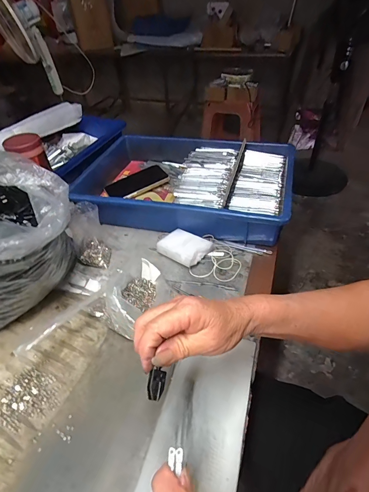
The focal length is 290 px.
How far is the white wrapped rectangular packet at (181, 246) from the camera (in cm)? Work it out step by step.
Endpoints: (161, 238), (202, 258)
Actual size ~ 8.2 cm
Size in the image = sqrt((202 - 161)**2 + (258 - 238)**2) = 46 px
Depth = focal length * actual size / size in the image = 290 * 8.2 / 46 = 51.7 cm
